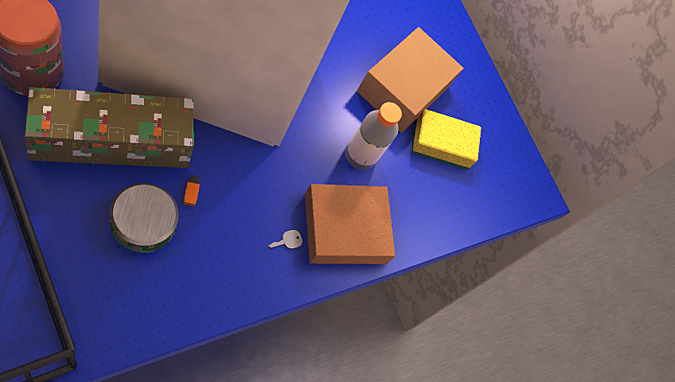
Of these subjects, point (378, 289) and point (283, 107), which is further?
point (378, 289)

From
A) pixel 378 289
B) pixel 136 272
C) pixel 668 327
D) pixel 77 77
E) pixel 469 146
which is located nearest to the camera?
pixel 136 272

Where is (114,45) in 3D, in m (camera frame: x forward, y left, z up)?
(0.982, 0.281, 0.183)

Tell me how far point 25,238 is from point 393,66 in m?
0.561

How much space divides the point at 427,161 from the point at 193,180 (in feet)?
1.160

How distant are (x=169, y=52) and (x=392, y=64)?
0.347 metres

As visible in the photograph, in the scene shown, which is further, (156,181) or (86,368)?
(156,181)

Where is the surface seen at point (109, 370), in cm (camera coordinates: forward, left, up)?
(93.2, 27.2, -21.4)

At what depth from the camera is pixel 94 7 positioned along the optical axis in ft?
3.670

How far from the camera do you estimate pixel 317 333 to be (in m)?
1.883

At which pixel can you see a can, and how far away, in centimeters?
(143,217), 98.1 centimeters

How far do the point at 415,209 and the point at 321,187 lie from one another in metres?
0.155

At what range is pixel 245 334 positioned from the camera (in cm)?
183.2

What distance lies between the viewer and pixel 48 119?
3.150 ft

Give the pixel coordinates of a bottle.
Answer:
(373,136)

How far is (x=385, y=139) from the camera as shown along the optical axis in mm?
1056

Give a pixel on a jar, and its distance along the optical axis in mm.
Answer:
(30, 45), 935 mm

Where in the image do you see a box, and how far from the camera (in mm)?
(410, 76), 1155 mm

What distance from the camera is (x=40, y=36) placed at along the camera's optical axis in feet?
3.078

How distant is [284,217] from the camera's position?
107.3 cm

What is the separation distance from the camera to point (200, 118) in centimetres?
109.2
